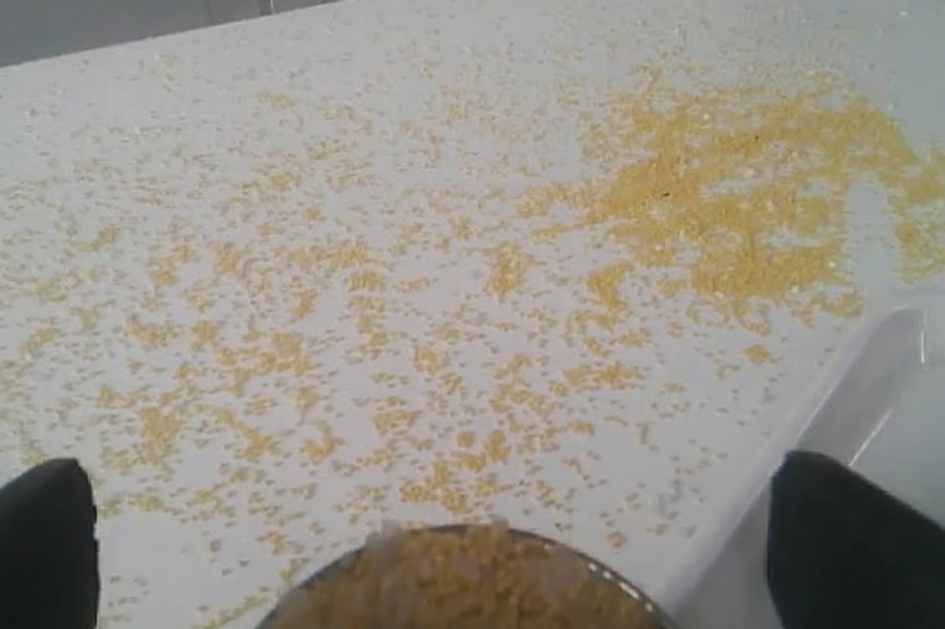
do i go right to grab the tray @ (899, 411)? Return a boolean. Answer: true
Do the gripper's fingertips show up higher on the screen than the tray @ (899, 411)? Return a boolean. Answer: false
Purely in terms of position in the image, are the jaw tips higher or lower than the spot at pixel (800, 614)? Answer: higher
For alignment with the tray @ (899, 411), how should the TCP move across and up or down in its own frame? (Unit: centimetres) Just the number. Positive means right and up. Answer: [12.9, -4.7]
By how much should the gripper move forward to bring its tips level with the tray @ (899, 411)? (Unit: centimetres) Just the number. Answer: 11.6
